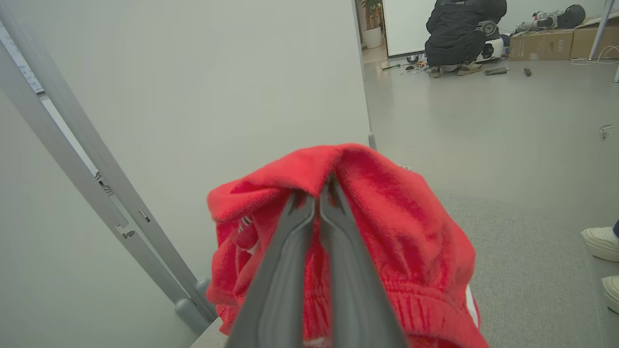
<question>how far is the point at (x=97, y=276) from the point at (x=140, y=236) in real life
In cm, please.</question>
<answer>Roughly 10.5 cm.</answer>
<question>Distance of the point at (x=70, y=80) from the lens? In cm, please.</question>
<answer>Roughly 40.7 cm.</answer>
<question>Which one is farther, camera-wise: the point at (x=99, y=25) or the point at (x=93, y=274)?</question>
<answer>The point at (x=93, y=274).</answer>
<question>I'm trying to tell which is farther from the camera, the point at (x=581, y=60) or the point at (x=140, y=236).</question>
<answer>The point at (x=581, y=60).</answer>
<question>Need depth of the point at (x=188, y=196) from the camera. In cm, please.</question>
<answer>Roughly 62.1 cm.</answer>
